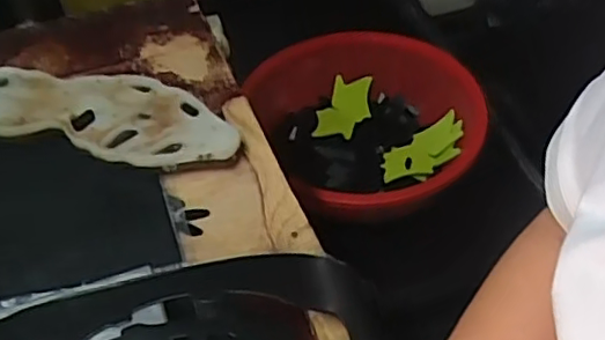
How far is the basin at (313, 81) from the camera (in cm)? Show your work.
Edges: (244, 96), (485, 98)
Real size ≈ 40.6 cm
Size in pixels = sqrt((485 - 244)^2 + (98 - 96)^2) = 241 px
Focal length ≈ 700 px
Depth = focal length * real size / size in pixels = 700 * 40.6 / 241 = 117.9 cm
